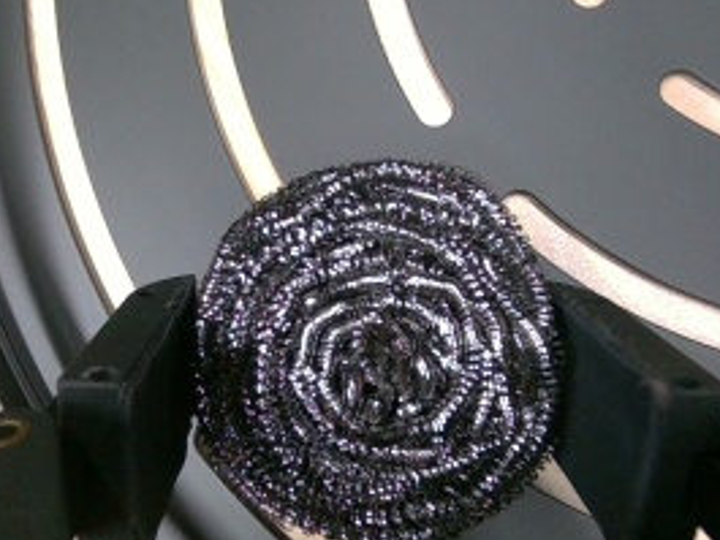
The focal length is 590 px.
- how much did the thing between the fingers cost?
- Can't tell its price from a photo.
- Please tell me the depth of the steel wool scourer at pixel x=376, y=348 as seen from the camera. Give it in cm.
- 6.9cm
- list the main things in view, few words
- metal scourer, two black gripper fingers, dark grey slotted surface
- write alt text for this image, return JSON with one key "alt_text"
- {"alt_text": "A round metal scourer between two black gripper fingers, above a dark grey surface with pale curved slots"}
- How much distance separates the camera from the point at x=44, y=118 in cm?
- 13.2cm
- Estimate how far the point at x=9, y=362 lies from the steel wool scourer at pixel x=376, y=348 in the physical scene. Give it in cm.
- 10.1cm
